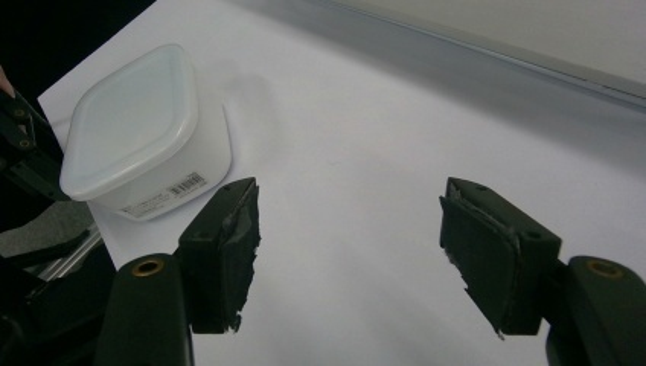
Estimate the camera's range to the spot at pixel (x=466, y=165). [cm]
approx. 20.8 cm
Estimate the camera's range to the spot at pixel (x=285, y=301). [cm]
approx. 20.6 cm
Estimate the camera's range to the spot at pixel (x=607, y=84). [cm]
approx. 19.3 cm
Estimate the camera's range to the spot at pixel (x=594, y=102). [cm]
approx. 19.8 cm
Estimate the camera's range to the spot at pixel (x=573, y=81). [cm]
approx. 20.6 cm
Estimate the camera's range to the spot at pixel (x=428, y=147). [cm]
approx. 22.3 cm
